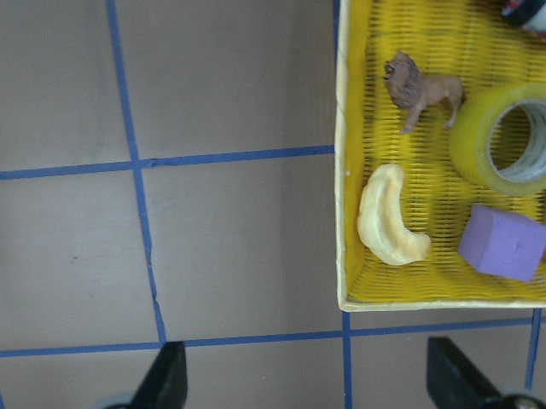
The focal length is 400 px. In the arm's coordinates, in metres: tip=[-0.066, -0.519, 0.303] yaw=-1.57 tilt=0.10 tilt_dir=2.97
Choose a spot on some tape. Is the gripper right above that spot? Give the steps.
Tape: pixel (484, 110)
Where the gripper would land: (291, 200)
Error right in the picture ≈ 0.188 m
Error up in the picture ≈ 0.096 m
Picture right, in the arm's axes = (cos(yaw), sin(yaw)) = (cos(-1.57), sin(-1.57)) = (0.001, -1.000)
Picture up, in the arm's axes = (-sin(yaw), cos(yaw)) = (1.000, 0.001)
Move = error right · picture right + error up · picture up = 0.188 · (0.001, -1.000) + 0.096 · (1.000, 0.001) = (0.096, -0.188) m
Goal = tip + move = (-0.066, -0.519) + (0.096, -0.188) = (0.030, -0.707) m
Distance to move = √(0.096² + (-0.188)²) = 0.211 m
Lined up (within 0.02 m)? 0.211 ≥ 0.02, so no
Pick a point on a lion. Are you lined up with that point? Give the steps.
Lion: pixel (414, 91)
Where the gripper would land: (291, 200)
Error right in the picture ≈ 0.123 m
Error up in the picture ≈ 0.116 m
Picture right, in the arm's axes = (cos(yaw), sin(yaw)) = (cos(-1.57), sin(-1.57)) = (0.001, -1.000)
Picture up, in the arm's axes = (-sin(yaw), cos(yaw)) = (1.000, 0.001)
Move = error right · picture right + error up · picture up = 0.123 · (0.001, -1.000) + 0.116 · (1.000, 0.001) = (0.116, -0.123) m
Goal = tip + move = (-0.066, -0.519) + (0.116, -0.123) = (0.050, -0.642) m
Distance to move = √(0.116² + (-0.123)²) = 0.169 m
Lined up (within 0.02 m)? 0.169 ≥ 0.02, so no
